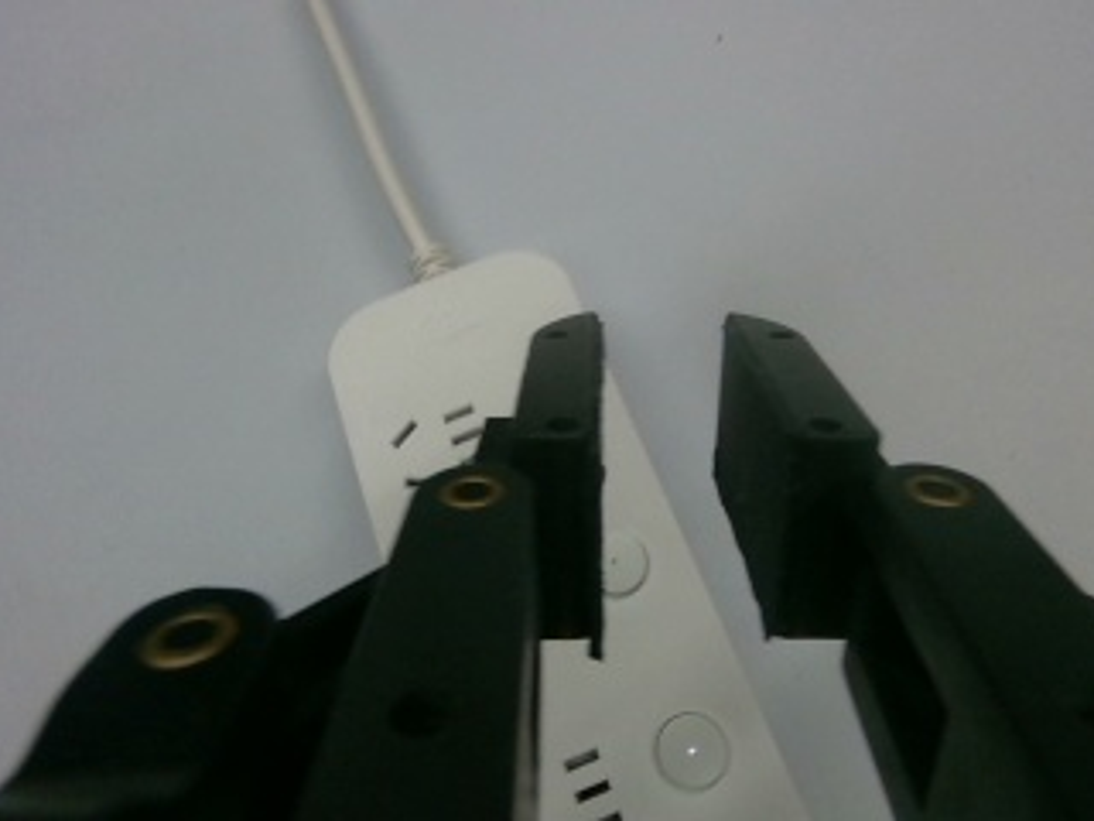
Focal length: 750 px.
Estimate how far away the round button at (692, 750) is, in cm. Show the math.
True size ≈ 1.5 cm
Opposite edges: (658, 750), (729, 750)
Size in pixels = 729 - 658 = 71 px
Depth = focal length × true size / size in pixels = 750 × 1.5 / 71 = 15.8 cm
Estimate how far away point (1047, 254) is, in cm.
22.1
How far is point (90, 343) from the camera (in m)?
0.245
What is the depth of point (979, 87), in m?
0.244
